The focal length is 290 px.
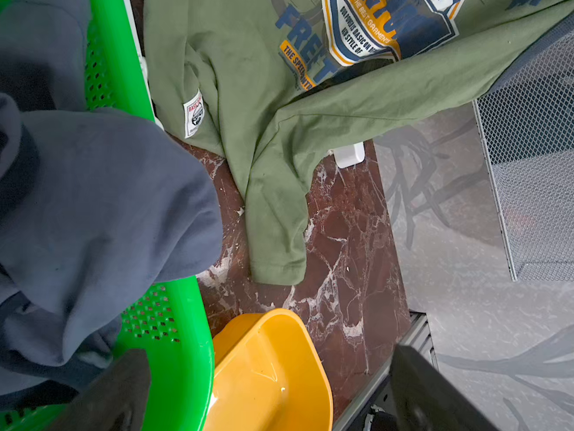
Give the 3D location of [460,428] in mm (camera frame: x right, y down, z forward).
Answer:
(37, 42, 67)

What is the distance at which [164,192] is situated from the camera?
0.149m

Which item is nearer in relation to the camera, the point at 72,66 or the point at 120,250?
the point at 120,250

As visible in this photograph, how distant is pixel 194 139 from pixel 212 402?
257 millimetres

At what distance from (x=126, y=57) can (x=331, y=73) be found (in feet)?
0.710

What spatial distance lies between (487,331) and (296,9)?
68.2 cm

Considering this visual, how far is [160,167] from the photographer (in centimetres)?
14.4

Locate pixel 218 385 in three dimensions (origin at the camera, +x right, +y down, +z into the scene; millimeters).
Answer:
(-72, 165, 312)

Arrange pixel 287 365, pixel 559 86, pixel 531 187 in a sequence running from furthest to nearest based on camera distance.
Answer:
pixel 531 187, pixel 559 86, pixel 287 365

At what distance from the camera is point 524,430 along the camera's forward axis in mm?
642

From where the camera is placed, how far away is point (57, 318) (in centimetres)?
16.3

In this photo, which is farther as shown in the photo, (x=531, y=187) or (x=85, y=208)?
(x=531, y=187)

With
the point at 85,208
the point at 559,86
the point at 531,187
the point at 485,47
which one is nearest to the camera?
the point at 85,208

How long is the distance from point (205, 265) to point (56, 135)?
0.108 meters

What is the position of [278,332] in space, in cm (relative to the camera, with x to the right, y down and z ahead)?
(-1.1, 12.3, 33.9)

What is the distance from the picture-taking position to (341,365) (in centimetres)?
47.5

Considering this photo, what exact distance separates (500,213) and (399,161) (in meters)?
0.250

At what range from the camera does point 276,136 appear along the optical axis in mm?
364

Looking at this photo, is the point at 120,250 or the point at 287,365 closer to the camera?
the point at 120,250

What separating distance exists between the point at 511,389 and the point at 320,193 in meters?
0.559

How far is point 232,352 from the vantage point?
258 mm

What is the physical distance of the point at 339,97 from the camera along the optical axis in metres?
0.334

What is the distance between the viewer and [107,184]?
0.128 metres
